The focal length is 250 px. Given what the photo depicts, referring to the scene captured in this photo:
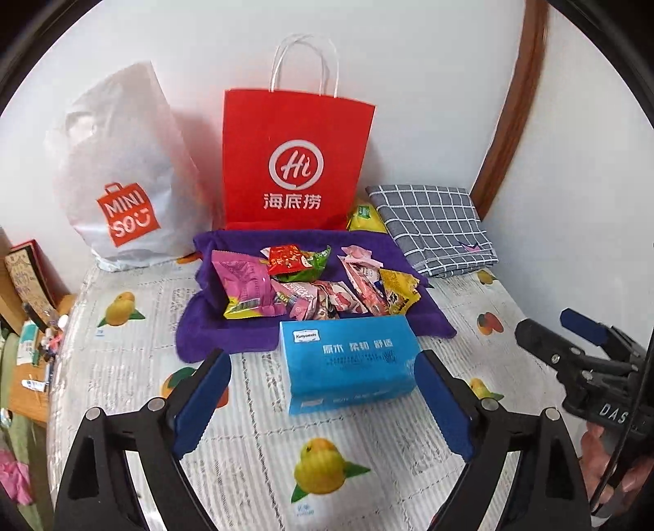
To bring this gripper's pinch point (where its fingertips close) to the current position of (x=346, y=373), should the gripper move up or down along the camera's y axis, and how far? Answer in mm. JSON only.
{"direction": "down", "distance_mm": 53}

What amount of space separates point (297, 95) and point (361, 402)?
405 millimetres

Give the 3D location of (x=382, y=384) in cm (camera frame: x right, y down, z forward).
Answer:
(6.3, 10.5, 24.0)

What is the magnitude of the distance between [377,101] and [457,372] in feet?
1.694

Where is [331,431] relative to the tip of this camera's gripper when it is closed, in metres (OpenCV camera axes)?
(0.011, 0.126, 0.110)

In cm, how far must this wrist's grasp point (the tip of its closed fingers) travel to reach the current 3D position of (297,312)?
17.7

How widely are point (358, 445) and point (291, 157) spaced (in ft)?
1.292

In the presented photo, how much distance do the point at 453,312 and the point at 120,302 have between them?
56.1cm

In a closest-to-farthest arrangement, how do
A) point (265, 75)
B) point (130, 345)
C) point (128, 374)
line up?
point (128, 374)
point (130, 345)
point (265, 75)

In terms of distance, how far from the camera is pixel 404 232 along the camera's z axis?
0.470 meters

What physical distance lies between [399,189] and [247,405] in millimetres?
518

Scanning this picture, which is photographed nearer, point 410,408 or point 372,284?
point 410,408

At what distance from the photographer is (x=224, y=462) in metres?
0.193

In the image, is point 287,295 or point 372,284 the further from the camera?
point 372,284

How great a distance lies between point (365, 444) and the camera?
0.234 metres

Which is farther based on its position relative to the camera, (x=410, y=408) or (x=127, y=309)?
(x=127, y=309)

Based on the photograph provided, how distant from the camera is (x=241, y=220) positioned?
0.406m

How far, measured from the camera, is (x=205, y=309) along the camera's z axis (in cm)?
28.5

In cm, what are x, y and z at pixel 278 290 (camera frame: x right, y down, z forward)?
(-5.3, 0.8, 30.5)

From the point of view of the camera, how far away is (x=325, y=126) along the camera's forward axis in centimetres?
32.1

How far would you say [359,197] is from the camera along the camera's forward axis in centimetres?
54.9

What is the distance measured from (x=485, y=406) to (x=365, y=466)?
8.32 inches

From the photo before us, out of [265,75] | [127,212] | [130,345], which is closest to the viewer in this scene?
[130,345]

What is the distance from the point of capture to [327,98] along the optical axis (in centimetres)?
29.1

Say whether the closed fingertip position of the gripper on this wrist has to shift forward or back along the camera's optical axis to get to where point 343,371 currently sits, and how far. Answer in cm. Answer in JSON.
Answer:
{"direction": "forward", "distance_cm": 10.4}

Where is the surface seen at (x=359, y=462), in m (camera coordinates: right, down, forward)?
(0.040, 0.190, 0.217)

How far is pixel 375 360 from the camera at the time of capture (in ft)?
0.814
